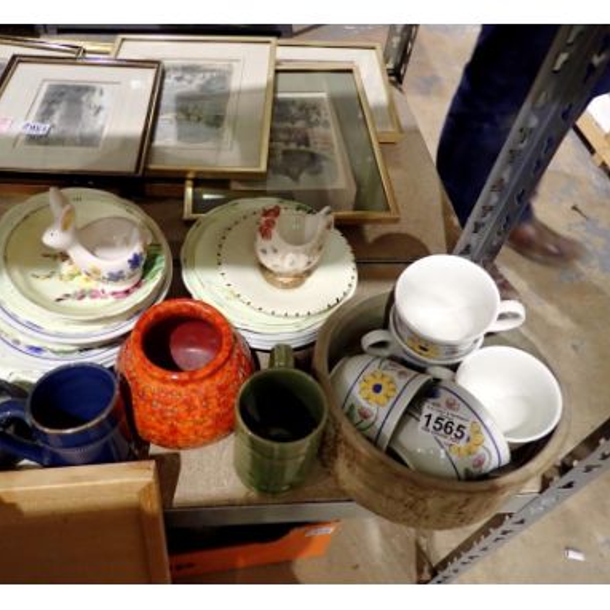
Operator: the ceramic teacup located at (278, 425) vs the framed photograph located at (315, 150), which is further away
Robot: the framed photograph
Operator: What's the distance between pixel (106, 82) and the ceramic dish located at (51, 270) in cm?
Robot: 35.1cm
Operator: Which one is more in the foreground, the ceramic dish located at (51, 270) or the black and white photograph located at (64, 118)?
Robot: the ceramic dish
Operator: How far back from the lens is the orange mottled vase in cm?
Robot: 71.3cm
Operator: i need the depth for pixel (257, 184)
Use cm.
Robot: 101.4cm
Operator: How far is pixel (200, 91) from where the picture was taken in cm?
Robot: 107.9cm
Operator: From the camera's point of view, is pixel (554, 117) more than 100cm away?
Robot: nope
